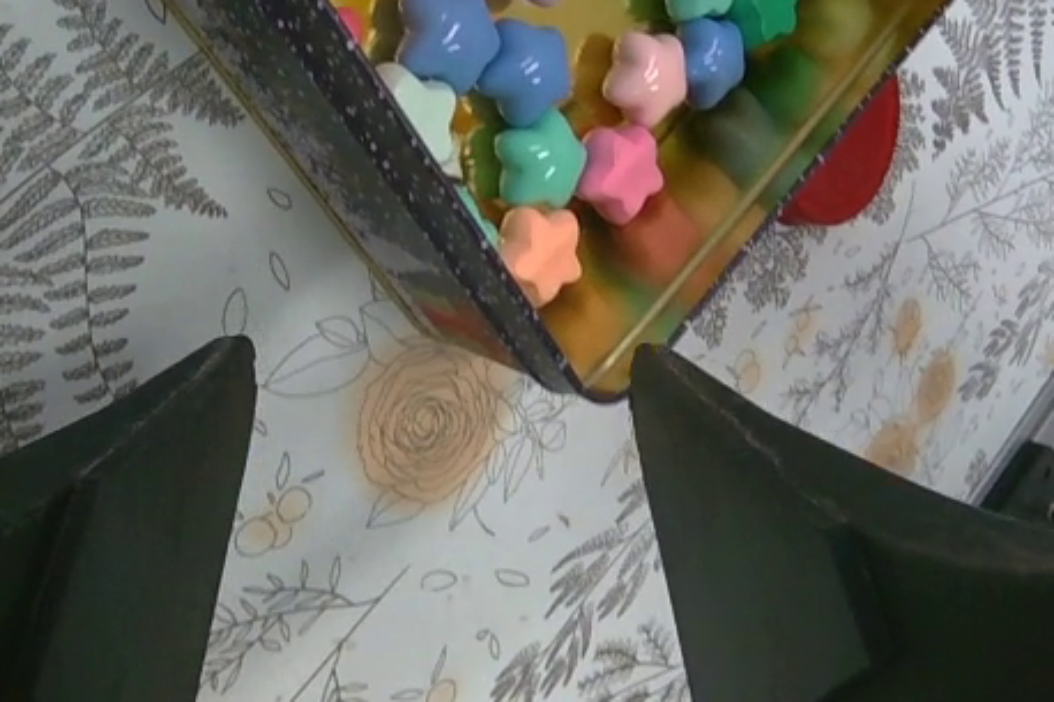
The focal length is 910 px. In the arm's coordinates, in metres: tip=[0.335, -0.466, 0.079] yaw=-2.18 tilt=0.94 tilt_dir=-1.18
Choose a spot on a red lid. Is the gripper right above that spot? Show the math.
Red lid: at (848, 178)
Where the gripper would land: (292, 311)
Error right in the picture ≈ 0.179 m
Error up in the picture ≈ 0.026 m
Picture right, in the arm's axes = (cos(yaw), sin(yaw)) = (cos(-2.18), sin(-2.18)) = (-0.572, -0.820)
Picture up, in the arm's axes = (-sin(yaw), cos(yaw)) = (0.820, -0.572)
Move = error right × picture right + error up × picture up = 0.179 × (-0.572, -0.820) + 0.026 × (0.820, -0.572) = (-0.081, -0.162) m
New position = tip + move = (0.335, -0.466) + (-0.081, -0.162) = (0.254, -0.628) m
Length of the move = √((-0.081)² + (-0.162)²) = 0.181 m
Lined up (within 0.02 m)? 0.181 ≥ 0.02, so no
